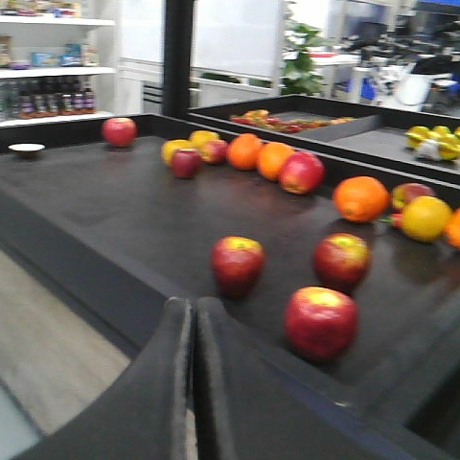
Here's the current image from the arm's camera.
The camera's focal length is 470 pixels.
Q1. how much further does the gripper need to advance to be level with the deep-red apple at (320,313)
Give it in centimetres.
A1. 33.1 centimeters

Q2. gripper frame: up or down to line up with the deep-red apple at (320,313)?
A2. down

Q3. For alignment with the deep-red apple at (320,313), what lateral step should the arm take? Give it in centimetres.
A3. right: 13.8 centimeters

